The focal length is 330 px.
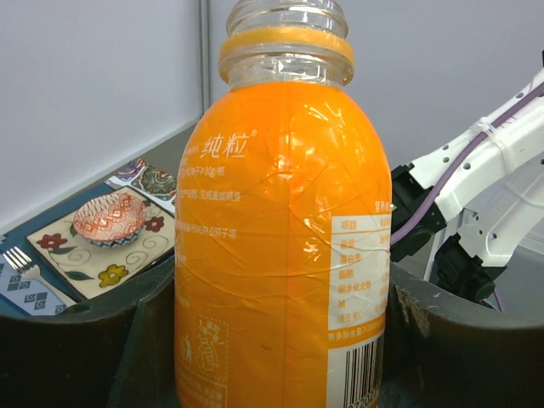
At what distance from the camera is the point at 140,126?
84.3cm

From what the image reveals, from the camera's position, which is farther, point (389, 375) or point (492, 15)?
point (492, 15)

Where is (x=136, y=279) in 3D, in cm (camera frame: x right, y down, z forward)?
(-4.2, 2.2, 9.9)

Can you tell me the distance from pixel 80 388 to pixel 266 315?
3.7cm

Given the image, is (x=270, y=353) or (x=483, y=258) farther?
(x=483, y=258)

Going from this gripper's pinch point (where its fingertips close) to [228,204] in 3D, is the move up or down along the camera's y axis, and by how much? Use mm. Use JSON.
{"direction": "up", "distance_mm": 19}

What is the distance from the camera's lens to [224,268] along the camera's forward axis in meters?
0.07

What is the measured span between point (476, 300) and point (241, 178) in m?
0.55

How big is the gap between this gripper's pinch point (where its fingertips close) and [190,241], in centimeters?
7.2

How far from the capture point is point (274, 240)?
7.2cm

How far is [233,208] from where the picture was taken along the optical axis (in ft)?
0.25

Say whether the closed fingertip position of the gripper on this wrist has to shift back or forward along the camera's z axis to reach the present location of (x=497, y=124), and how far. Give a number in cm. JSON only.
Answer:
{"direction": "forward", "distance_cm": 19.0}

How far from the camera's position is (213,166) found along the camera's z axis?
0.08 metres

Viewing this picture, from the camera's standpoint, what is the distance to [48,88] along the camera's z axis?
23.99 inches

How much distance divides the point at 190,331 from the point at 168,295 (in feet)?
0.06

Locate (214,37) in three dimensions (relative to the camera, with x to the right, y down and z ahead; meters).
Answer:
(-0.165, -0.445, 0.881)

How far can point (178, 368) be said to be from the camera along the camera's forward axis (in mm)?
88

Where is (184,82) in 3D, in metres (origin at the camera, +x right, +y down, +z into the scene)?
(-0.255, -0.339, 0.920)

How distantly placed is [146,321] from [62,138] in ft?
2.40

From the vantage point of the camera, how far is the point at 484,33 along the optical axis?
0.60 meters

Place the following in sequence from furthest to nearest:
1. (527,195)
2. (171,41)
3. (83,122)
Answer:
(171,41), (83,122), (527,195)

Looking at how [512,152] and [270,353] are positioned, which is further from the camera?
[512,152]

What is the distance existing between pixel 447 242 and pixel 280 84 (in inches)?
20.81

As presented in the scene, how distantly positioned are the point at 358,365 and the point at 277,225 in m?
0.04

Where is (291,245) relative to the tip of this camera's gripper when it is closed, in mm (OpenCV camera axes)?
(2, -10, -77)

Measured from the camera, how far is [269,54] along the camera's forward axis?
0.09m

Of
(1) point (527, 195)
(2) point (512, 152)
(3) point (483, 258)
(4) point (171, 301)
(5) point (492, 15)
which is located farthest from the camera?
(5) point (492, 15)
